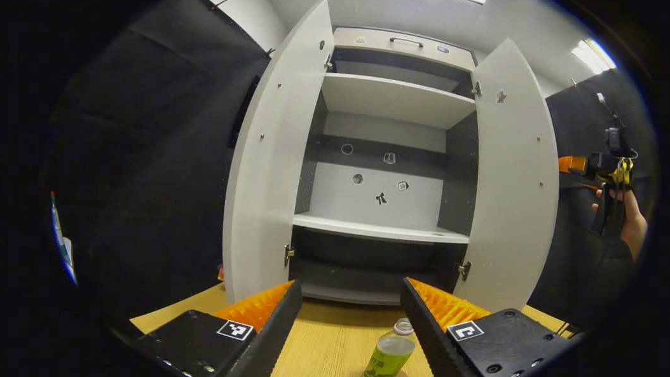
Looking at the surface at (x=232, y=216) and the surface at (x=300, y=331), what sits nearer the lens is the surface at (x=232, y=216).
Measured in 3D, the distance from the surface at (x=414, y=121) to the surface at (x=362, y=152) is 248 mm.
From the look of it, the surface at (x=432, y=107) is 555 mm from the camera.
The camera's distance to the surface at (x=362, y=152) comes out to 723 mm.
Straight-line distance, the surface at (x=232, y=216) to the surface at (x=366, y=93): 551 mm.
